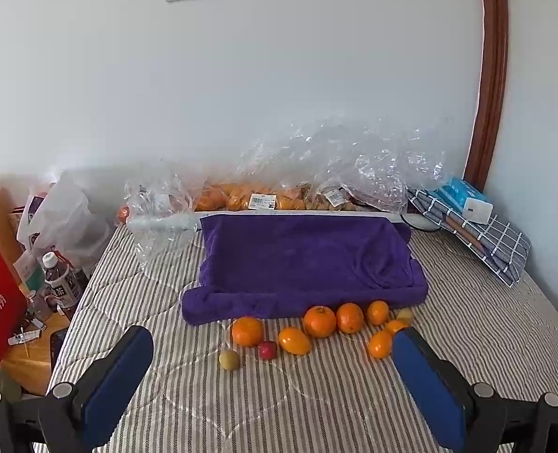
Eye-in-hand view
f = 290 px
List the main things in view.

Oranges, a small red fruit, purple cloth, clear plastic bags, checked cloth, blue pack, bottle, two grippers

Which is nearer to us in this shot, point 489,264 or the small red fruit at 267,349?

The closer one is the small red fruit at 267,349.

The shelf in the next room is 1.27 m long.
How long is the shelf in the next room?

1.27 m

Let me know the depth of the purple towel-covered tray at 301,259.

Maybe 48.6 cm.

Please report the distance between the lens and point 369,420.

I'd say 25.4 cm.

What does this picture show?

Two robot grippers reach over a striped bed-like surface where fruit is scattered in front of a purple cloth, with plastic bags of orange fruit behind it.

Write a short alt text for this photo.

Oranges and other small fruit lie on a striped, quilted surface in front of a purple cloth, with two gripper arms at the bottom.

